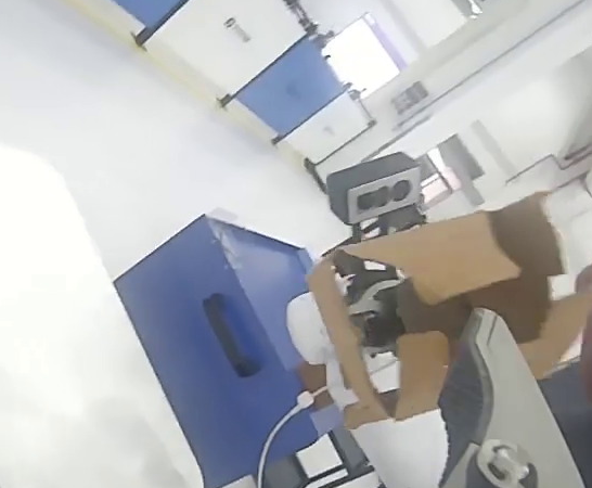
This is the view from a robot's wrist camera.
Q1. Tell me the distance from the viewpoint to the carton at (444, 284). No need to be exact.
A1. Looks like 21cm.

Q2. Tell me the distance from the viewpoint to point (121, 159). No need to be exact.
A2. Looks like 271cm.

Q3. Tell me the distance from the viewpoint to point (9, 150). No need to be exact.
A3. Looks like 74cm.

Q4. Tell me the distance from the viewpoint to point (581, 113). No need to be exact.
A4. Looks like 722cm.

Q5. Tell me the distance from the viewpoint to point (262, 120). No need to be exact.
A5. Looks like 565cm.

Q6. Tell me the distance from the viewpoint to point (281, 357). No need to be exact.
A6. Looks like 79cm.

